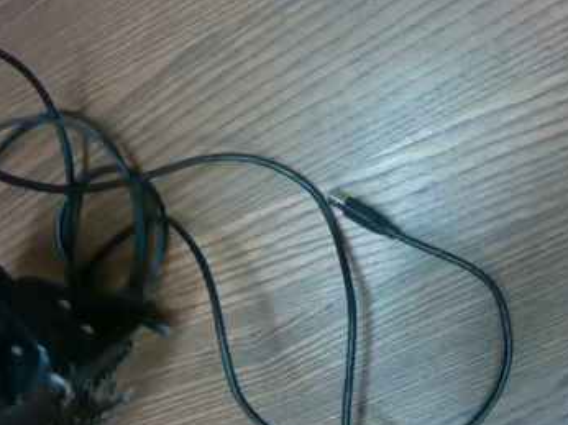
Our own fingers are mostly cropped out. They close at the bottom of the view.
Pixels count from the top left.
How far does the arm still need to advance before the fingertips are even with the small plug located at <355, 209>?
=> 23.1 centimetres.
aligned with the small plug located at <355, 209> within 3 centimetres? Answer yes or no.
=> No.
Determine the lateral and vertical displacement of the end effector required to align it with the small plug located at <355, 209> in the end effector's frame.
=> Right by 0.3 centimetres and down by 6.5 centimetres.
